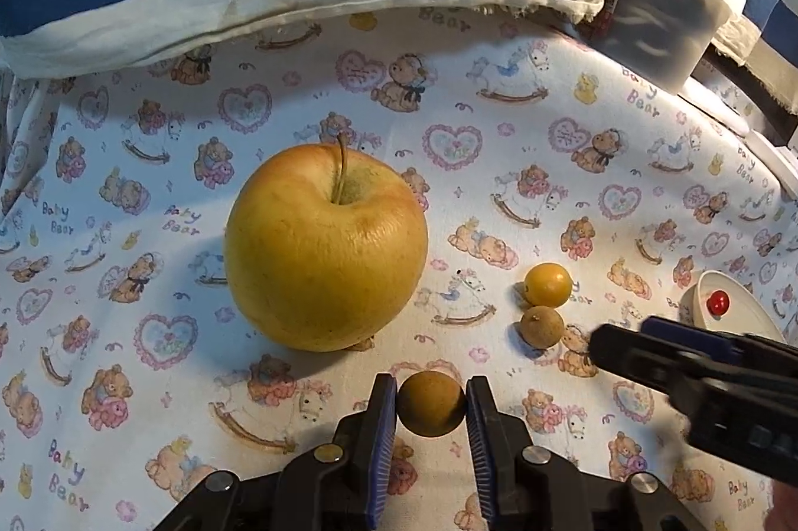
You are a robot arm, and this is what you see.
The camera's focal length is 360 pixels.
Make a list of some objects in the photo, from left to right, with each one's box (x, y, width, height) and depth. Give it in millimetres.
1. yellow apple: [224, 144, 204, 208], 116 mm
2. yellow cherry tomato: [524, 263, 49, 45], 203 mm
3. red cherry tomato: [706, 290, 24, 27], 259 mm

